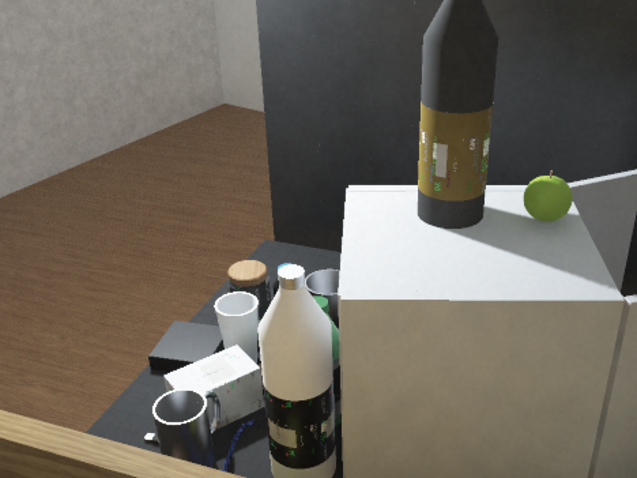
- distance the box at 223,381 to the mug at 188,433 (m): 0.120
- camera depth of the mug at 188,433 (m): 0.942
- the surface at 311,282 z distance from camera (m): 1.280
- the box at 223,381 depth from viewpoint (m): 1.049
